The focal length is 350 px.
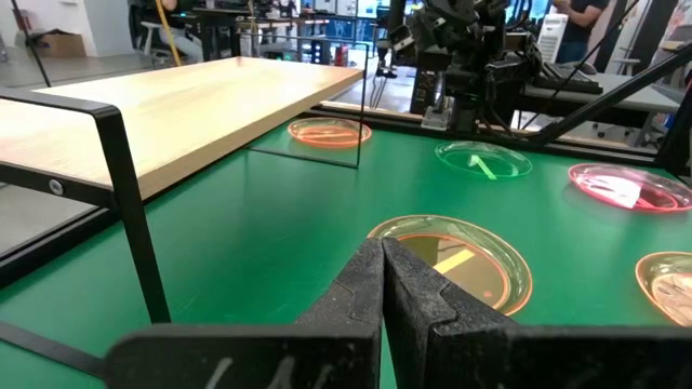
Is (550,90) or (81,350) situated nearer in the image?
(81,350)

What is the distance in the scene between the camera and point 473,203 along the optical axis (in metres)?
0.480

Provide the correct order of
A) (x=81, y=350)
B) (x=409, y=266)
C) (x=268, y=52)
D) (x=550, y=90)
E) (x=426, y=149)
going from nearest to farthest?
(x=409, y=266)
(x=81, y=350)
(x=426, y=149)
(x=550, y=90)
(x=268, y=52)

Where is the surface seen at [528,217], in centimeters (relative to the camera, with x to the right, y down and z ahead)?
(23.4, 2.5, 45.4)

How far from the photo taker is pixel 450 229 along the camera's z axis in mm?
413

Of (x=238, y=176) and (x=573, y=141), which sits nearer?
(x=238, y=176)

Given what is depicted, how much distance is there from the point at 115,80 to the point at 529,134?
70.3cm

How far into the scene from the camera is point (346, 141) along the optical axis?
0.645 metres

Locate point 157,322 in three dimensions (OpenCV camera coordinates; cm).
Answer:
(-10.3, 6.7, 18.6)

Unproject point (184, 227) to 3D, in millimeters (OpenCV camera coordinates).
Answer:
(-184, 33, 390)

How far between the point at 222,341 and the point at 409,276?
0.166 feet

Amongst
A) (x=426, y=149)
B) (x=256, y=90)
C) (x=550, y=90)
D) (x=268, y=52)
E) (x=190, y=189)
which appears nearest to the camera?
(x=256, y=90)

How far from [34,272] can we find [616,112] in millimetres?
1196

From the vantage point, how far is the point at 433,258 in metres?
0.363

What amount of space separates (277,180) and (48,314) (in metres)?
0.294

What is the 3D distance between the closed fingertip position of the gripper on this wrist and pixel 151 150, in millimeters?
160

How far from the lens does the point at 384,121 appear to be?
768 mm

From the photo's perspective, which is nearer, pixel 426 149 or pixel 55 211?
pixel 55 211

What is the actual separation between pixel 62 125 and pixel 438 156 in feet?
1.743

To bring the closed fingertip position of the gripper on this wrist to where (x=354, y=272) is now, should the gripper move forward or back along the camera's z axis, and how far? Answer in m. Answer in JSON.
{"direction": "back", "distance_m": 0.030}

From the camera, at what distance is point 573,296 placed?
0.325m

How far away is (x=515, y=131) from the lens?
0.733 metres

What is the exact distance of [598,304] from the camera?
318 millimetres

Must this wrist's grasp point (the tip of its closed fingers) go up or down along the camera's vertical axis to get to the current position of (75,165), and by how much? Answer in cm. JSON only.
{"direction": "up", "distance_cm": 3.5}

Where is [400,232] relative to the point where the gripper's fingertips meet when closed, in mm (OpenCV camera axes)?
(49, 20, 291)

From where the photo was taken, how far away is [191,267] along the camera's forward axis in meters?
0.332

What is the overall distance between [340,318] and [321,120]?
0.712 meters
